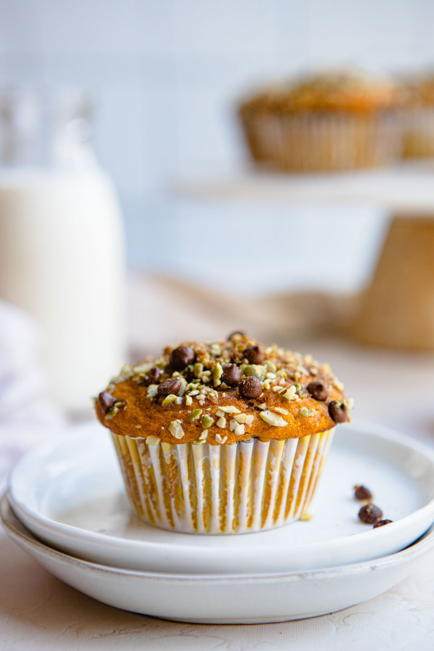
1. Compute the real length of the muffin top at 224,394.
Taking its longest dimension, the muffin top at 224,394 measures about 73 millimeters.
2. How wide is the pumpkin muffin at 222,433, for grasping purposes?
For the pumpkin muffin at 222,433, the width is 70 millimeters.
3. Tell me how far it is between the pumpkin muffin at 222,433 and the paper cupcake liner at 221,483.
In the real scene, the pumpkin muffin at 222,433 and the paper cupcake liner at 221,483 are separated by 21 millimeters, point to point.
4. What is the depth value of the pumpkin muffin at 222,433?
From the lens, the pumpkin muffin at 222,433 is about 300 millimeters away.
5. what depth is the muffin top at 224,394 at
The range from the camera to the muffin top at 224,394 is 307 millimeters.
